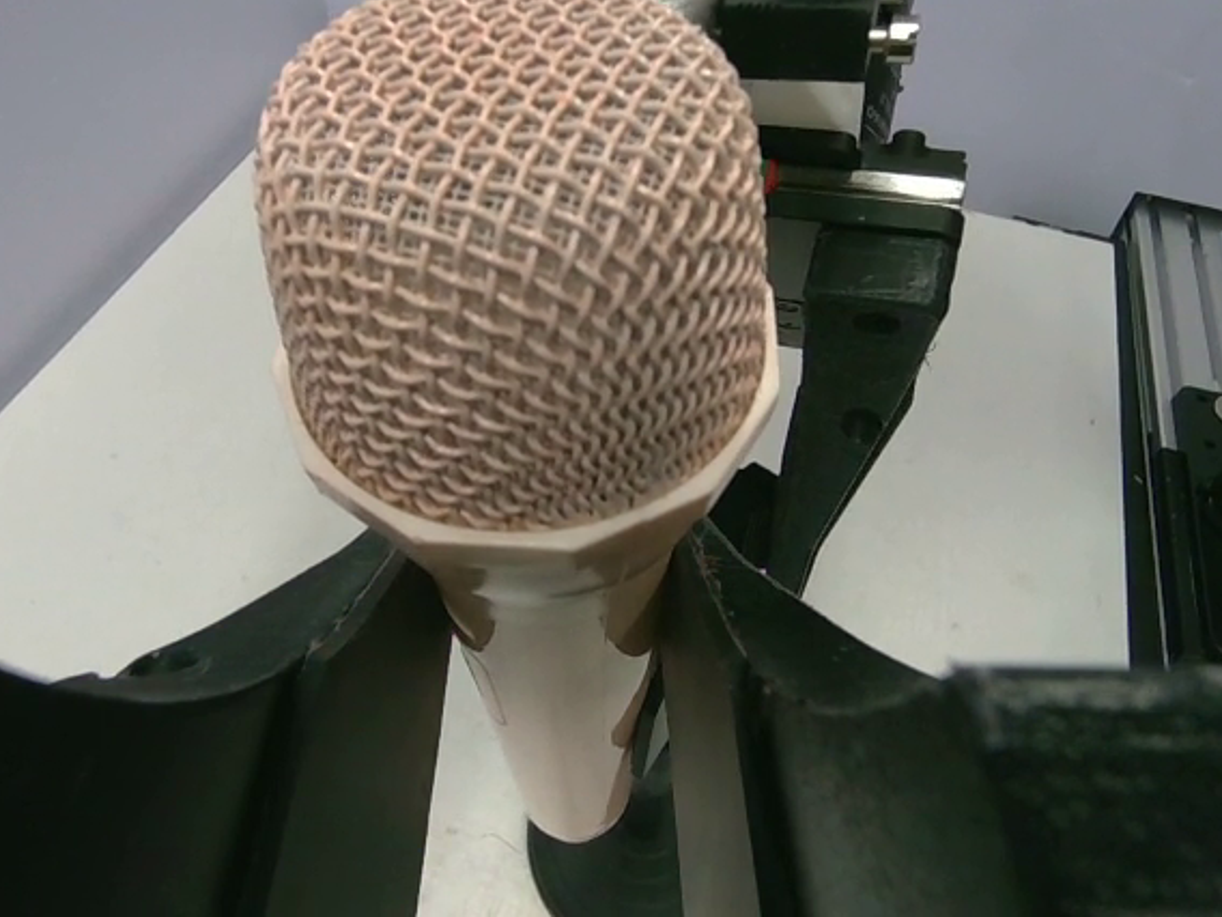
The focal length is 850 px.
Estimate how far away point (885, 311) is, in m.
0.144
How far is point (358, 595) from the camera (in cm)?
9.4
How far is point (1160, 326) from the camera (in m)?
0.614
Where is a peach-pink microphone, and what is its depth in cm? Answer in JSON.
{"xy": [510, 184], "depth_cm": 6.0}
